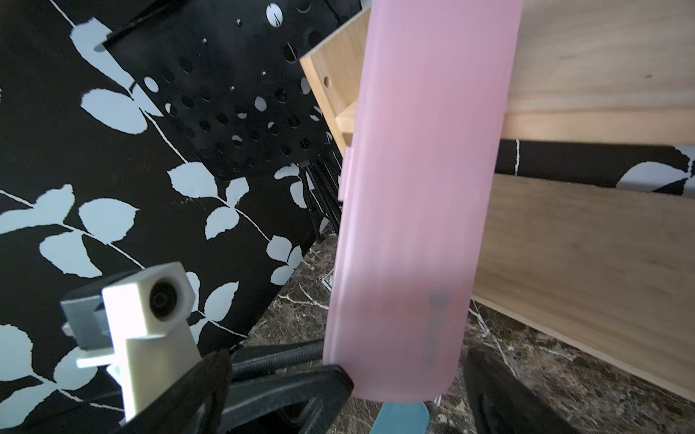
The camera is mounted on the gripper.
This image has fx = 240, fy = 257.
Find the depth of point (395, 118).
Approximately 11.3 cm
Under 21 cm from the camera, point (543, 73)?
Yes
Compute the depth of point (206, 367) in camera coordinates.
Approximately 8.2 cm
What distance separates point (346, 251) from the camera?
Approximately 11.5 cm
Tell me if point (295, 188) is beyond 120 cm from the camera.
No
